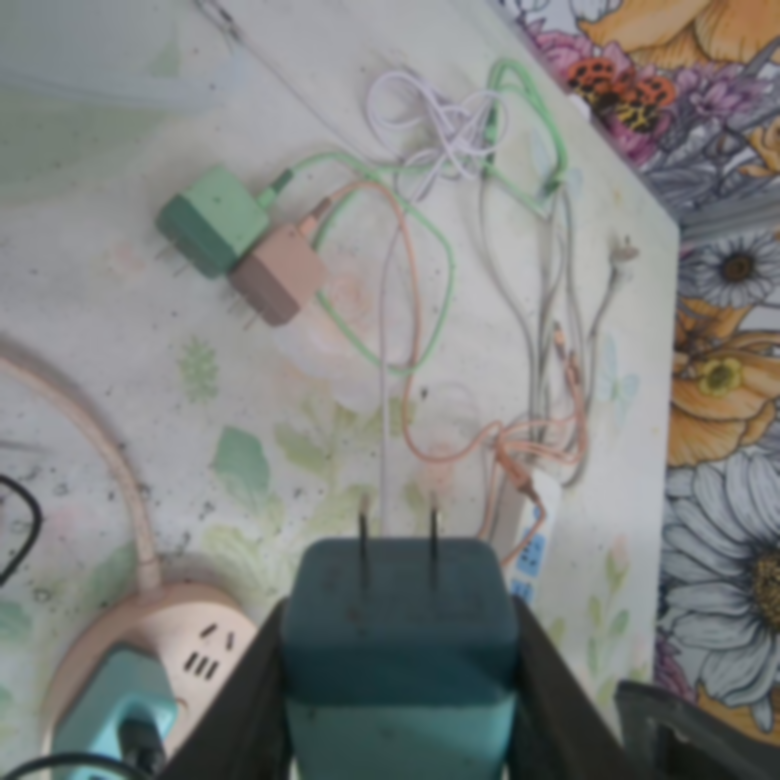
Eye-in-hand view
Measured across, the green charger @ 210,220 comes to 49 millimeters.
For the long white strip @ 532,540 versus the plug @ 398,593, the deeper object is the long white strip.
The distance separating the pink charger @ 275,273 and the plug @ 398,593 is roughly 213 millimeters.
